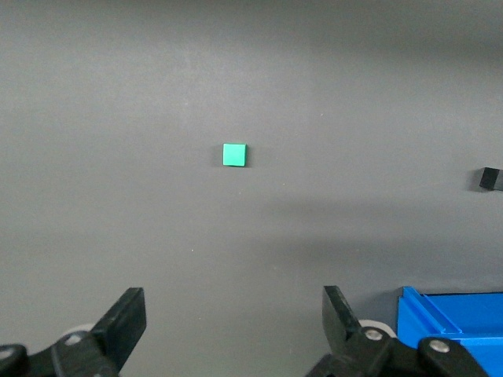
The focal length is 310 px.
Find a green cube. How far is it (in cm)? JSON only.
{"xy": [234, 152], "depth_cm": 50.6}
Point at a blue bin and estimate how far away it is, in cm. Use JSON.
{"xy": [468, 318], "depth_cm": 49.0}
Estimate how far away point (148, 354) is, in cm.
62.2
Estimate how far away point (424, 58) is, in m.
0.498
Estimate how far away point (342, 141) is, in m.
0.528
